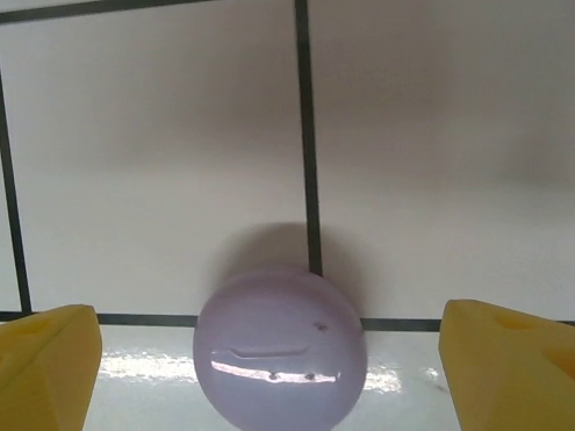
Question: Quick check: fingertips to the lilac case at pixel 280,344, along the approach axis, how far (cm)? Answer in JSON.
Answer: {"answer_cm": 2.0}

